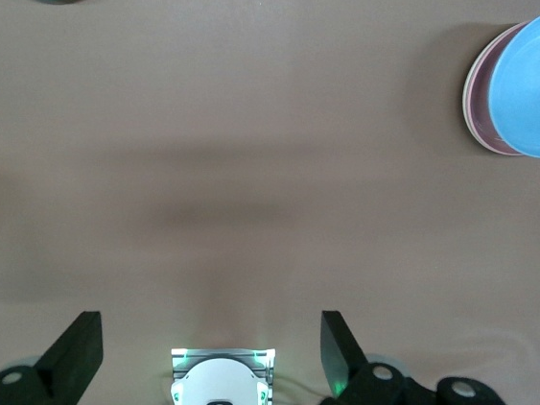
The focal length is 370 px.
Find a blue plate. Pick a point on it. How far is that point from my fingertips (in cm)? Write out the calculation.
Where the fingertips would meet: pixel (212, 319), depth ≈ 16.4 cm
Blue plate: pixel (515, 81), depth ≈ 50.6 cm
Forward = object depth - fingertip depth = 50.6 - 16.4 = 34.2 cm
Right of the fingertips ≈ 39.4 cm
Down from the fingertips ≈ -19.6 cm
Straight-line distance = √(forward² + right² + down²) = √(34.2² + 39.4² + (-19.6)²) = 55.7 cm
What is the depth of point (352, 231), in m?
0.63
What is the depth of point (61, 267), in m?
0.63
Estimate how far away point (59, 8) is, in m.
0.51
